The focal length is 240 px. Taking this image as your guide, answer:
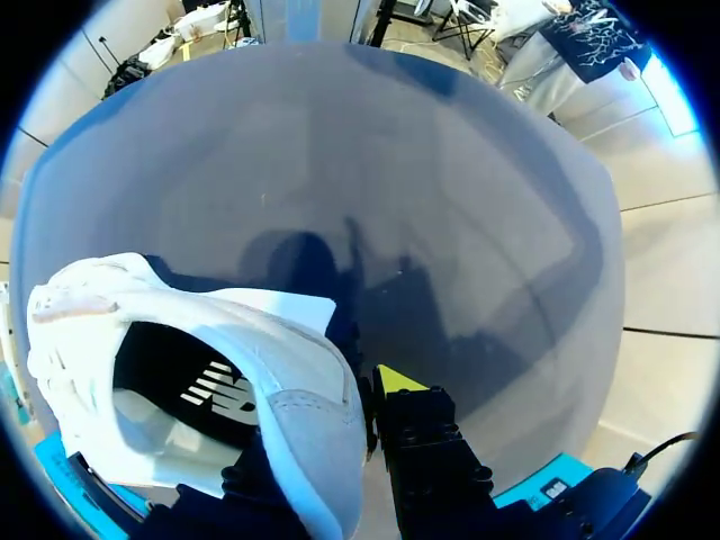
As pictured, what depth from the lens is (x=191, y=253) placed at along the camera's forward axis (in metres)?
0.156

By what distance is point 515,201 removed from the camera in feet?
0.691

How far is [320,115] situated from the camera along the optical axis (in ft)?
0.580

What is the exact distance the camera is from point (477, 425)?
19.6 centimetres

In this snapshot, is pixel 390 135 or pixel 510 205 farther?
pixel 510 205

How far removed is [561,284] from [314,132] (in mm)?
334

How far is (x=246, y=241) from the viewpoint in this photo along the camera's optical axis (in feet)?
0.541

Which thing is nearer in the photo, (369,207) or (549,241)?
(369,207)

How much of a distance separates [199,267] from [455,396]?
250mm

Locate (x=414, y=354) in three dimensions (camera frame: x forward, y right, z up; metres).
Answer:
(0.184, 0.047, -0.065)

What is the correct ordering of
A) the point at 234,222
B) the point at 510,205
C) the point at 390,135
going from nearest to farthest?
the point at 234,222, the point at 390,135, the point at 510,205

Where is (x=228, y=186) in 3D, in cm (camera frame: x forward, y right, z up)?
(16.3, -10.4, 7.2)

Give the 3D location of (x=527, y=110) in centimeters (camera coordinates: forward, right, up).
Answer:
(23.0, 26.2, 25.6)

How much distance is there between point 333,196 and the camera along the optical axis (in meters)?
0.177

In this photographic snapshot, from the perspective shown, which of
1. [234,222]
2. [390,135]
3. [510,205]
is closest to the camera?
[234,222]

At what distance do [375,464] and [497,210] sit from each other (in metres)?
0.278

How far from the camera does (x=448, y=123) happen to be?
0.653 ft

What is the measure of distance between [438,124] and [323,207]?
0.150 m

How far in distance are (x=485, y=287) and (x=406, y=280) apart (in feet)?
0.267

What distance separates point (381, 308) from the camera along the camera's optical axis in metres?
0.181

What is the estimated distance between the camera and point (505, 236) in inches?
8.08

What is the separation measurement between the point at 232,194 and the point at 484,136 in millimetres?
263

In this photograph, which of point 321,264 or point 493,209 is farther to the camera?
point 493,209
